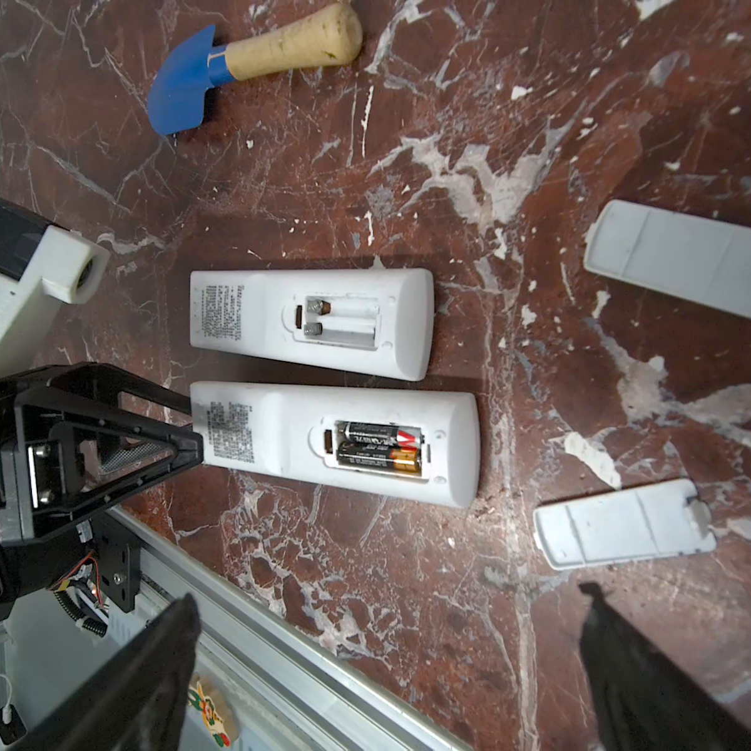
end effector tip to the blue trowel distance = 23.8 cm
